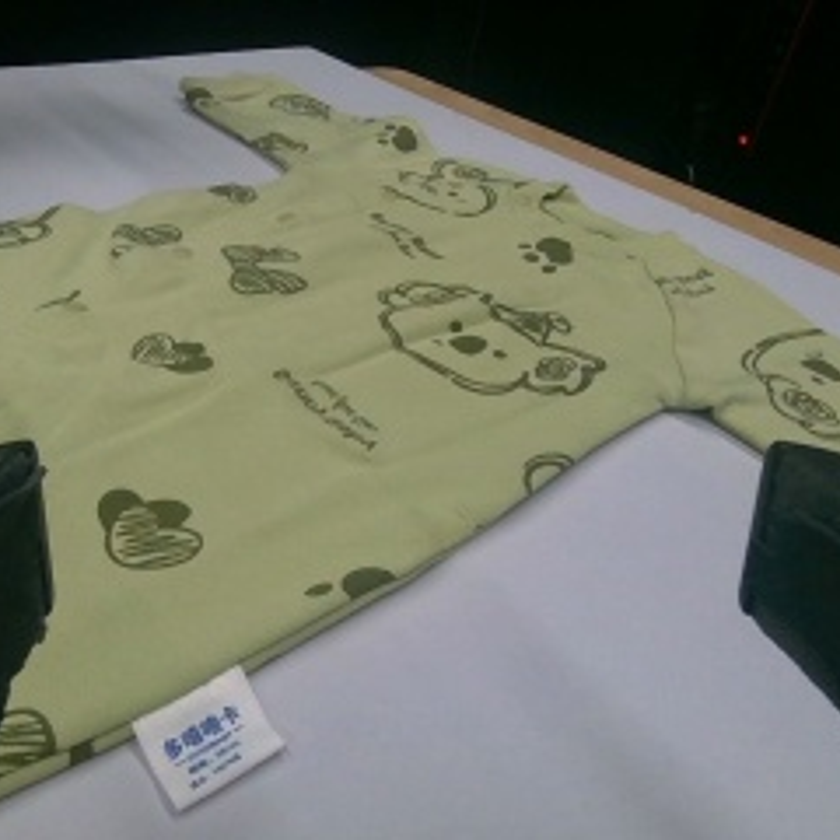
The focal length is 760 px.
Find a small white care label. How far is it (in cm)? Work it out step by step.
Pixel: (211, 757)
Opposite edges: (152, 770), (261, 707)
Size in pixels = sqrt((261 - 152)^2 + (770 - 707)^2) = 126 px
Real size: about 2.5 cm
Distance from the camera = focal length * real size / size in pixels = 760 * 2.5 / 126 = 15.1 cm
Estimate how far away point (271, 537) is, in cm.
20.3
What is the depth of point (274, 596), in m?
0.187
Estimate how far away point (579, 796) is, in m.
0.156
